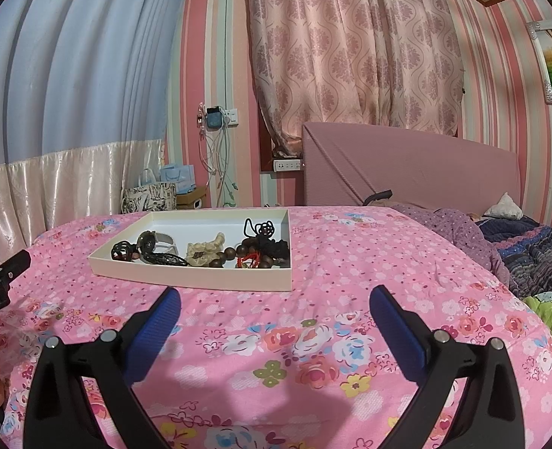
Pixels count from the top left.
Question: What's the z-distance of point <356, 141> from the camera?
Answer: About 44.2 in.

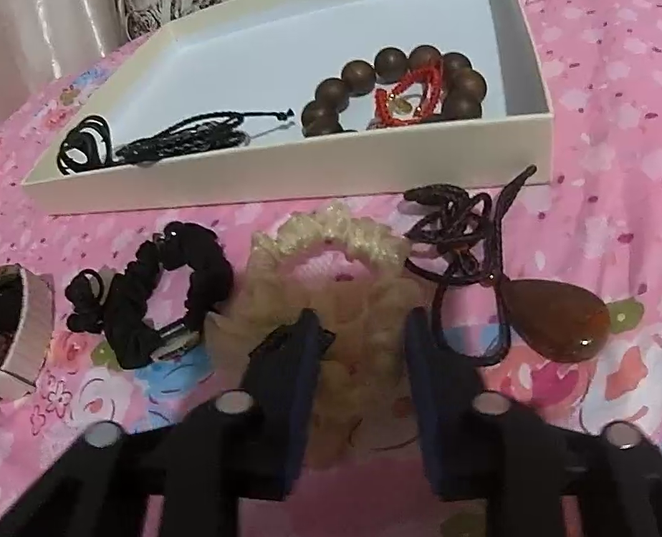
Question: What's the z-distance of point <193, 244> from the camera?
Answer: About 7.2 in.

